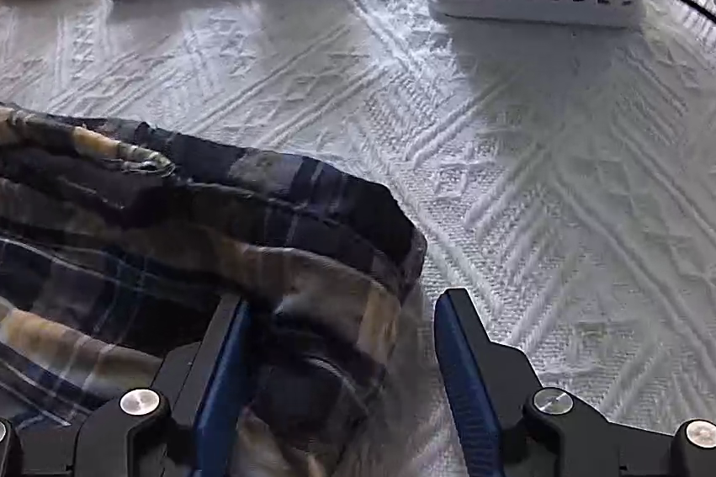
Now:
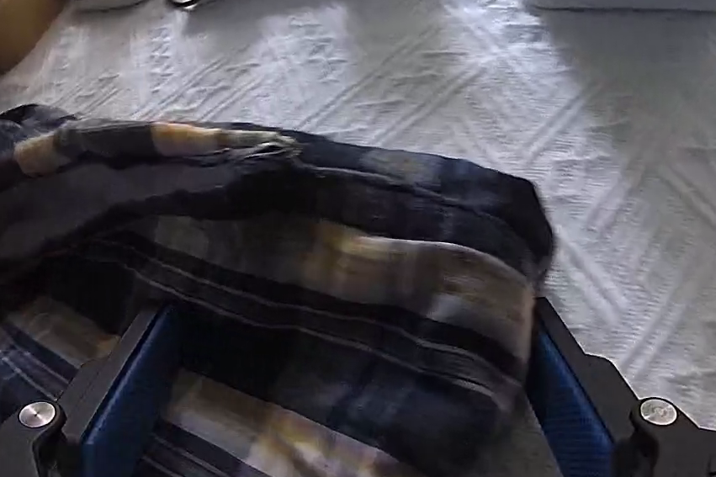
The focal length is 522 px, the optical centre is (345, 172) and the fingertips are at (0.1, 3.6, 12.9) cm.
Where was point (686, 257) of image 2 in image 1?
[563, 261]
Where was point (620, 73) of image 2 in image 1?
[517, 82]
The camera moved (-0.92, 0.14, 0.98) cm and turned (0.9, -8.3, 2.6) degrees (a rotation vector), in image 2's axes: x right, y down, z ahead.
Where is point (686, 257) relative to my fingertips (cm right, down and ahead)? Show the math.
In image 1: (563, 261)
Lens distortion: too large to triangulate
Depth by eye ≈ 11.5 cm
Right of the camera ≈ 9.0 cm
Down from the camera ≈ 2.2 cm
Offset = (right, down, depth) - fingertips = (9.0, 2.2, 11.5) - (0.1, 3.6, 12.9) = (8.9, -1.4, -1.4) cm
Would closing now pinch that exact spot? no
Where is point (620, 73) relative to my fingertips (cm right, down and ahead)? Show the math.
In image 1: (517, 82)
Lens distortion: too large to triangulate
Depth by eye ≈ 16.1 cm
Right of the camera ≈ 9.6 cm
Down from the camera ≈ -3.5 cm
Offset = (right, down, depth) - fingertips = (9.6, -3.5, 16.1) - (0.1, 3.6, 12.9) = (9.5, -7.1, 3.2) cm
Would closing now pinch that exact spot? no
